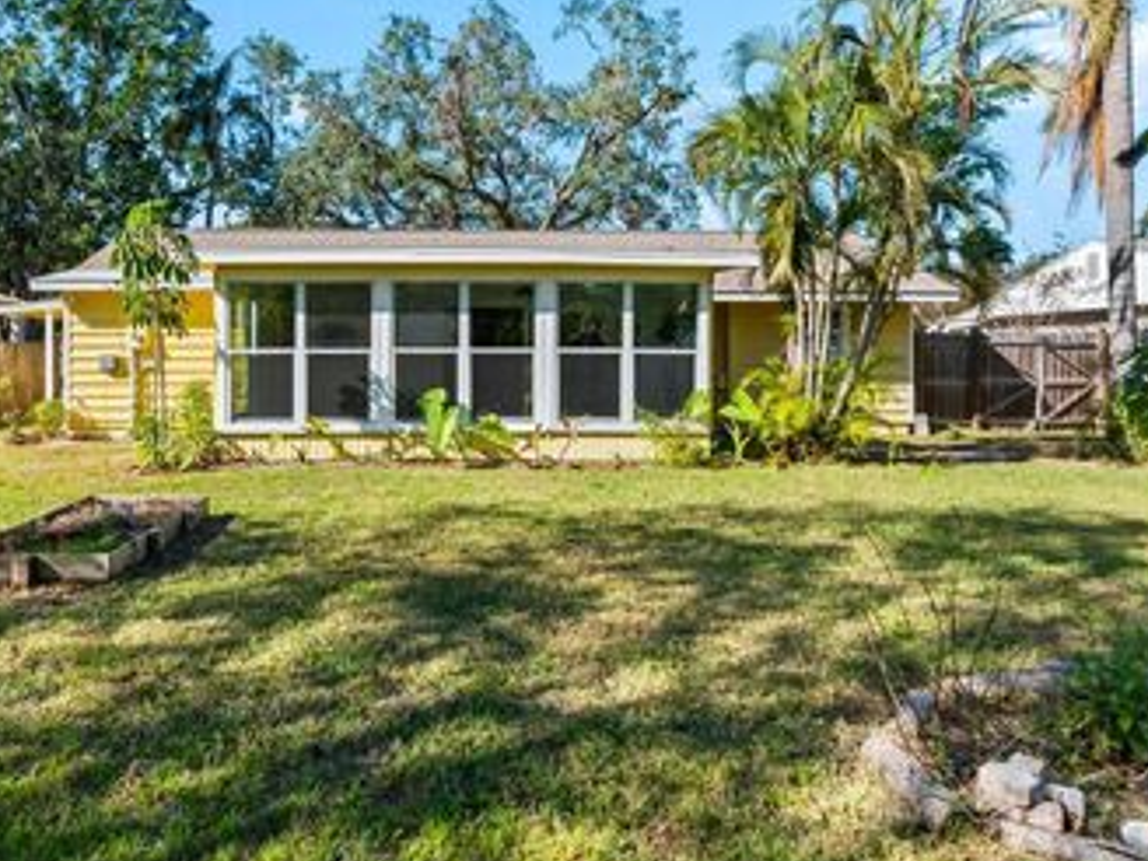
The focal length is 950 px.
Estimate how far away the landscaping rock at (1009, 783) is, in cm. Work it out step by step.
Edges: (972, 783), (1045, 783)
Physical span ≈ 20.7 cm
Apparent span = 1045 − 972 = 73 px
Distance = focal length × physical span ÷ apparent span = 950 × 20.7 ÷ 73 = 269.4 cm
